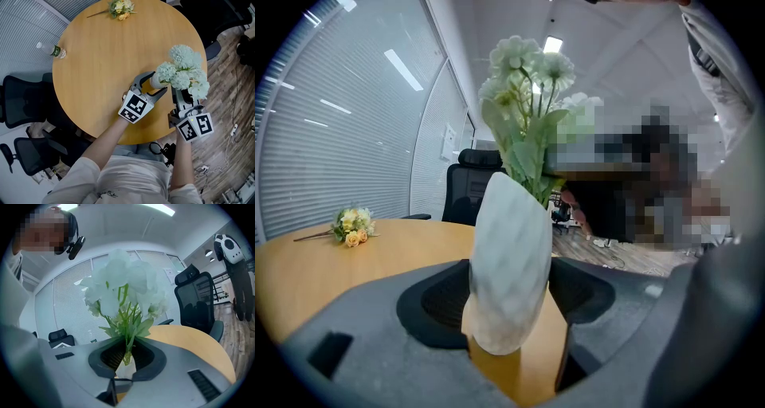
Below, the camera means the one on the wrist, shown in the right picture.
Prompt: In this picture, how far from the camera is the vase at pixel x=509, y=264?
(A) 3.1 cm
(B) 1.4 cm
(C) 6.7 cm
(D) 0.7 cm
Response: C

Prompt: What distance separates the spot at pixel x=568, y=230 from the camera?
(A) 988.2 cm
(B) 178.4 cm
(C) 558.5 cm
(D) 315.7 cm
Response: D

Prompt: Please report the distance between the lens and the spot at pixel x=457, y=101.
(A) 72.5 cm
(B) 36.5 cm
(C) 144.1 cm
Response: C

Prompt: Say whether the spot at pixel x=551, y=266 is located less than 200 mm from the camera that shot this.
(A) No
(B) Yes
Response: B

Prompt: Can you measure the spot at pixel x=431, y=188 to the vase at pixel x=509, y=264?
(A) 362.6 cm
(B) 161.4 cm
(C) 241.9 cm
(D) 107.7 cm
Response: B

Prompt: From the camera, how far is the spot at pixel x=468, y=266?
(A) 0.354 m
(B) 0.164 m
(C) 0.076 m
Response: C

